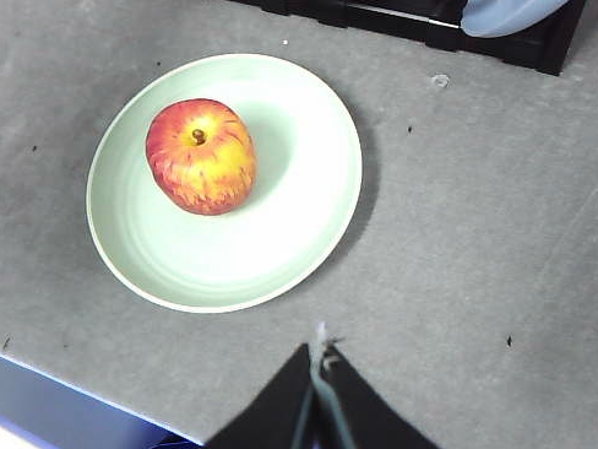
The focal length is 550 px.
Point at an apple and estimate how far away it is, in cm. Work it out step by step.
Pixel: (199, 142)
Edge pixels: (181, 100), (222, 212)
Size in pixels = √((222 − 181)² + (212 − 100)²) = 119 px
Actual size ≈ 7.7 cm
Depth = focal length × actual size ÷ size in pixels = 550 × 7.7 ÷ 119 = 35.6 cm
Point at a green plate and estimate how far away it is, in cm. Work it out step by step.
Pixel: (230, 260)
Edge pixels: (88, 183), (359, 183)
Size in pixels = 359 − 88 = 271 px
Actual size ≈ 19.5 cm
Depth = focal length × actual size ÷ size in pixels = 550 × 19.5 ÷ 271 = 39.6 cm
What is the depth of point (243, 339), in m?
0.373
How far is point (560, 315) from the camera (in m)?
0.345
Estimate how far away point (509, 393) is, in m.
0.336
